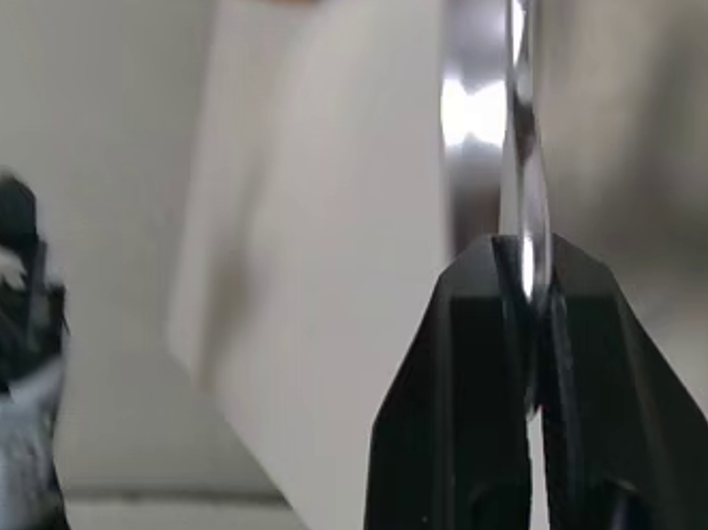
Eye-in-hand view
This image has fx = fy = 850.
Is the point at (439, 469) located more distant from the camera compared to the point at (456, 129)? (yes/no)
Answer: No
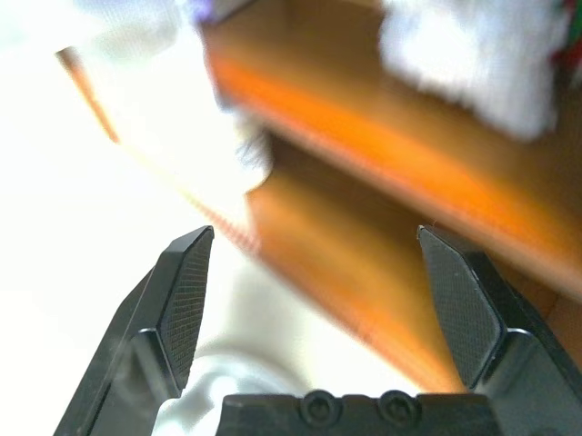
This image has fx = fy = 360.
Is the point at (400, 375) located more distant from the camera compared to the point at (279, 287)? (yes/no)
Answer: No
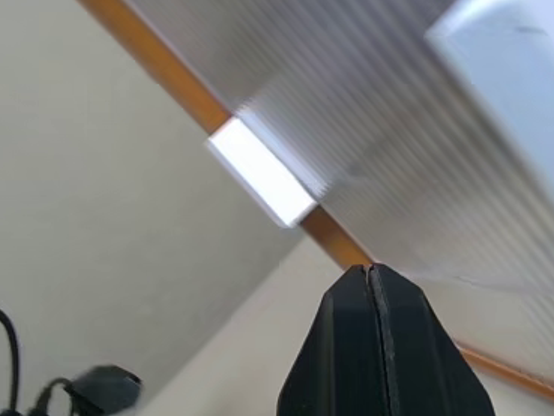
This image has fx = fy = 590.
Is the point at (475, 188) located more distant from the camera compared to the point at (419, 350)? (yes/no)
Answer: Yes
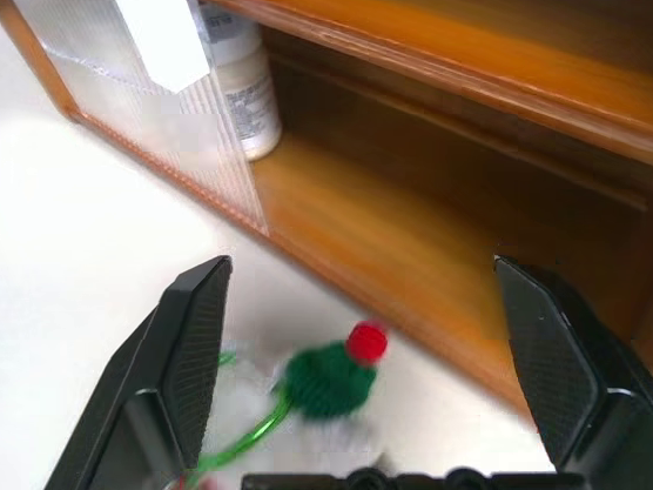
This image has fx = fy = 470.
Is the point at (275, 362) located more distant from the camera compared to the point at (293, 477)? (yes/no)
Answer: Yes
